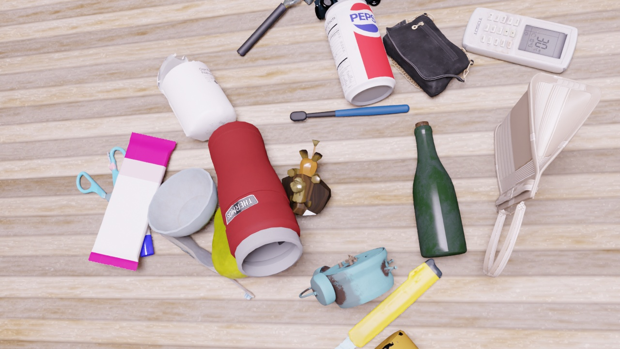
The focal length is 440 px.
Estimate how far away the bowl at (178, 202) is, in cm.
62.3
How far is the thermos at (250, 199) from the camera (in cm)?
57.0
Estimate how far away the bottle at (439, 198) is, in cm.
56.5
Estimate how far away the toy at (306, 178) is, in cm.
59.3
